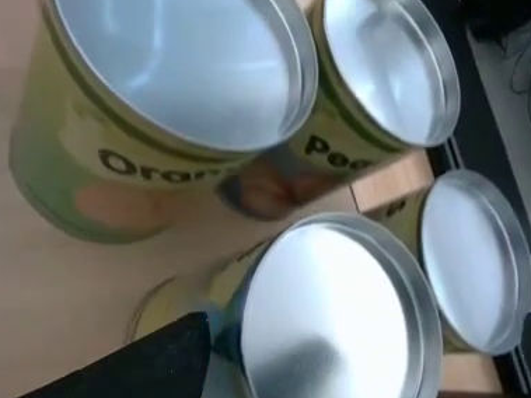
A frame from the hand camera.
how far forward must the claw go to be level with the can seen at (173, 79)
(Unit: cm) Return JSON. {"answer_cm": 1.4}
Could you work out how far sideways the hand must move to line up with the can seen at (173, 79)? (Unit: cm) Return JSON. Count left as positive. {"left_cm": 4.6}
